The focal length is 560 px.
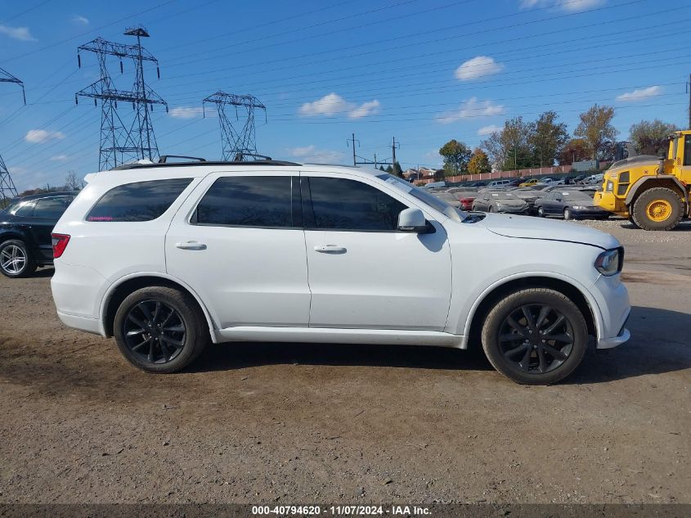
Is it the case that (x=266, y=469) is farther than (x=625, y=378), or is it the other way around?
(x=625, y=378)

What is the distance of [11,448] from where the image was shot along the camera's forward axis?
3471 mm

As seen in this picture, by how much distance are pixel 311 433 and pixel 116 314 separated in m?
2.13

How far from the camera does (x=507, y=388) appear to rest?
4262 mm

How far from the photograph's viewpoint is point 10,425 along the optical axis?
380 cm

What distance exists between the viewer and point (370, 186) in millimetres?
4512

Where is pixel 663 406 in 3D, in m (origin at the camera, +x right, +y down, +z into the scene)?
(2.23, 1.03, 3.90)

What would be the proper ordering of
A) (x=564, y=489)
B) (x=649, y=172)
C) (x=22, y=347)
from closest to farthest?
(x=564, y=489), (x=22, y=347), (x=649, y=172)

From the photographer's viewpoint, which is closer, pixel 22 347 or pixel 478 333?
pixel 478 333

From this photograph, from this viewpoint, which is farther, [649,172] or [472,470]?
[649,172]

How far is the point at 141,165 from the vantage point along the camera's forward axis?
16.5ft

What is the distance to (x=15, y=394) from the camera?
4.38 metres

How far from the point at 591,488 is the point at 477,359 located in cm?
205

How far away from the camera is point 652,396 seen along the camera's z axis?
13.3ft

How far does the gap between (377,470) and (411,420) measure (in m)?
0.70

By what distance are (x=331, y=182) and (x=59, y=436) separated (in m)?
2.68

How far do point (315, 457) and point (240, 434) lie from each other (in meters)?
0.58

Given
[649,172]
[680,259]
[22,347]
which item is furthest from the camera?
[649,172]

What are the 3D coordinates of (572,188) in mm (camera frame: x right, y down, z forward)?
(12178, -3781, 29891)

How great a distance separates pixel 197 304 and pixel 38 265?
7678 millimetres

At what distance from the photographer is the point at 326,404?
4.06 metres

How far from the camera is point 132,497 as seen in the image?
2906mm

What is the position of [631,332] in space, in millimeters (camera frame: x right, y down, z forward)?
(2910, 748, 5652)
